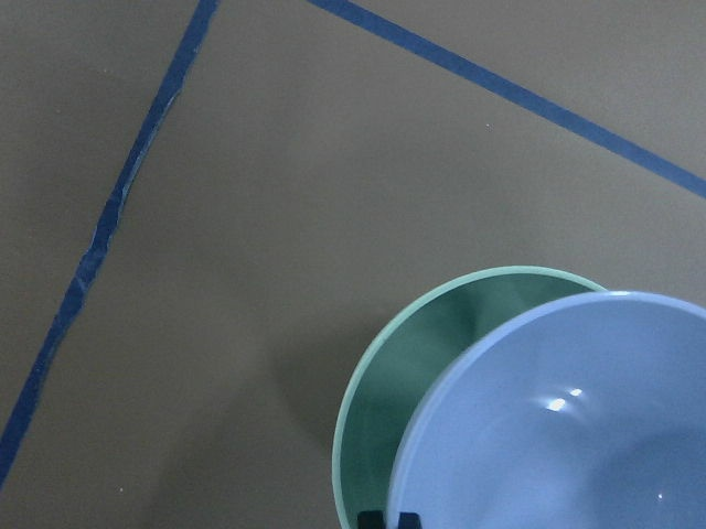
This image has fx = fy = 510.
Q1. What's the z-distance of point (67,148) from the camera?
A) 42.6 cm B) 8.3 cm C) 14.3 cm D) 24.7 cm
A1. D

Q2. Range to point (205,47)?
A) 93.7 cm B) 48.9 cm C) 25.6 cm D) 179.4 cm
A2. C

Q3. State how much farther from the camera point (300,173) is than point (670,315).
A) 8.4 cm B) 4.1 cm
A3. A

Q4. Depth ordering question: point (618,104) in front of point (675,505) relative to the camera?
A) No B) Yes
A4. A

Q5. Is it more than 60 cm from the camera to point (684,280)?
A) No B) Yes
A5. A

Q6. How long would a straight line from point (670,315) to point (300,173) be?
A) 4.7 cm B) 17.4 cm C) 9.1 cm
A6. B

